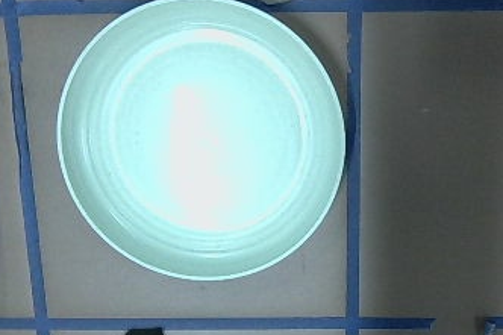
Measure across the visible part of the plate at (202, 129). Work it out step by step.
Actual size ≈ 19.5 cm
Edges: (58, 137), (344, 137)
Apparent size = 344 - 58 = 286 px
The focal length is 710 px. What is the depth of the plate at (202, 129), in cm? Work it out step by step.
Distance = focal length · actual size / apparent size = 710 · 19.5 / 286 = 48.4 cm
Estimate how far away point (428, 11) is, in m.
0.481
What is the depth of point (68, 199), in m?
0.515
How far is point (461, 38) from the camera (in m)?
0.485
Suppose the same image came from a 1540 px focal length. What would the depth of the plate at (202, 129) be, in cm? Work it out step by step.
Distance = focal length · actual size / apparent size = 1540 · 19.5 / 286 = 105.0 cm
